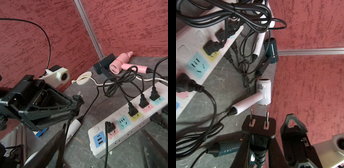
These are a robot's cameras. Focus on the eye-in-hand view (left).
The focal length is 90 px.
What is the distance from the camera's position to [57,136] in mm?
90

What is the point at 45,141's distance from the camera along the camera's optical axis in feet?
1.46

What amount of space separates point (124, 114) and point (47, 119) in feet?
0.72

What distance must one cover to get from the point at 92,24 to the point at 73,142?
0.73 meters

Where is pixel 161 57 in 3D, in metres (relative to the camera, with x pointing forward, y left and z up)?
(0.413, -0.392, 0.125)

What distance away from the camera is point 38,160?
6.9 centimetres

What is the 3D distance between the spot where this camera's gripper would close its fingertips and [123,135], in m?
0.20

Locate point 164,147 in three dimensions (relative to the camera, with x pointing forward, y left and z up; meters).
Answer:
(0.200, -0.195, -0.146)

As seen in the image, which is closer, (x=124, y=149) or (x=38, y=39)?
(x=124, y=149)

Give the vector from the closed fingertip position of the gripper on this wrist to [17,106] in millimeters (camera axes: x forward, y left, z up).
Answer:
(79, 122, 16)

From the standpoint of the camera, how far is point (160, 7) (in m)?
0.33

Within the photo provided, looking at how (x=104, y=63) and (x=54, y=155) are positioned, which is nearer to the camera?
(x=54, y=155)

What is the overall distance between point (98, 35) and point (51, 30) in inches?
13.34

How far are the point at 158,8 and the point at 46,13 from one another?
24.05 inches

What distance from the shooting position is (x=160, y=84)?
283 mm

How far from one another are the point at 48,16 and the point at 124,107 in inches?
26.29

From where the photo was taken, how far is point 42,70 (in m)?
0.68

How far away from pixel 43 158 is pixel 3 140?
74.9 centimetres

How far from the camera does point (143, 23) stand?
42.0 cm

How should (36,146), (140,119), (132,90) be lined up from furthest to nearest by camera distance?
(36,146) > (132,90) > (140,119)

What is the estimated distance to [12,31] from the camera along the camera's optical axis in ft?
1.88

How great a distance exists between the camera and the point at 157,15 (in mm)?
355

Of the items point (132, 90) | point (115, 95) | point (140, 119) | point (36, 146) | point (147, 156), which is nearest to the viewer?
point (147, 156)

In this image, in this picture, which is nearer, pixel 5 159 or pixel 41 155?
pixel 41 155

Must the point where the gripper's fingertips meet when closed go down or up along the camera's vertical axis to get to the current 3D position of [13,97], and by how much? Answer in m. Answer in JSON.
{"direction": "up", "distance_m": 0.030}

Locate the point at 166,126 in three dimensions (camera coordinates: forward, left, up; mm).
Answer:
(210, -212, -103)

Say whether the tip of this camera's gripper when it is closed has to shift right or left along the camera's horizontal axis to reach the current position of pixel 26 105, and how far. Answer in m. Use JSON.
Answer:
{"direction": "left", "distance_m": 0.111}
